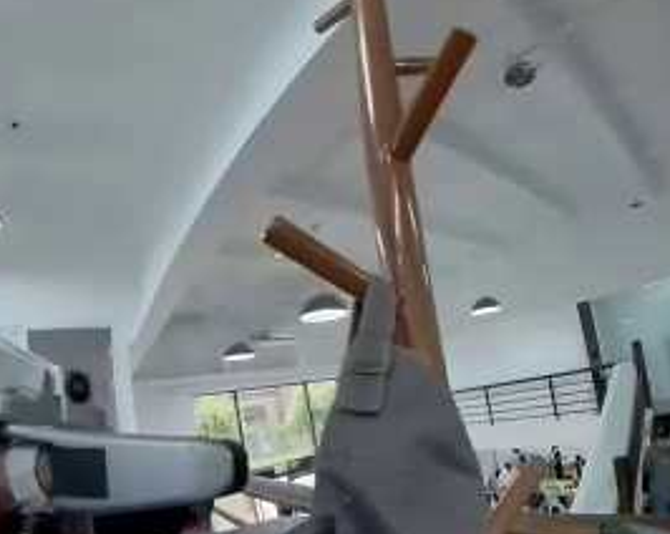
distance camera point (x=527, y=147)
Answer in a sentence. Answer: By my estimate, point (x=527, y=147) is 2.80 metres from the camera.
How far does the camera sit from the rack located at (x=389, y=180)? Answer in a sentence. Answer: The depth of the rack located at (x=389, y=180) is 0.27 metres.
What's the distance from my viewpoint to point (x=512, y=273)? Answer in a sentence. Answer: The range from the camera to point (x=512, y=273) is 4.54 metres.
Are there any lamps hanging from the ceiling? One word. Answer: Yes
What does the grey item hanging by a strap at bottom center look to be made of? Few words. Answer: Some kind of fabric
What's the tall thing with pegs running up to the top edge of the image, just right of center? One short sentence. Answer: It's a brown coat stand.
